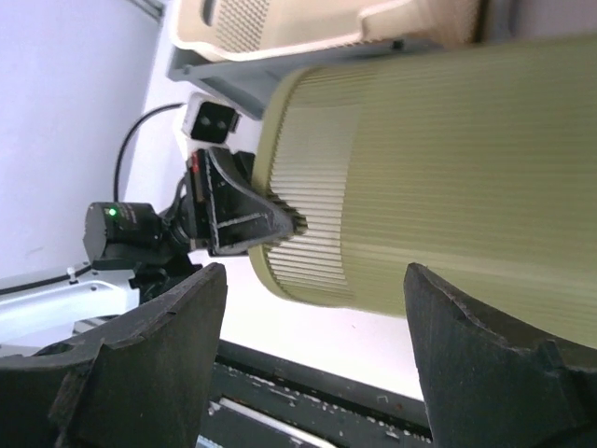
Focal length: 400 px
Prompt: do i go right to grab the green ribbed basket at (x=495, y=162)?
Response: yes

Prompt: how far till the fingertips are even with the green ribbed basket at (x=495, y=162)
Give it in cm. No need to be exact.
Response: about 10 centimeters

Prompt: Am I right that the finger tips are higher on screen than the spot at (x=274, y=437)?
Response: yes

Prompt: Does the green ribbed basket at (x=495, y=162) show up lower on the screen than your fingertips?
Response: no

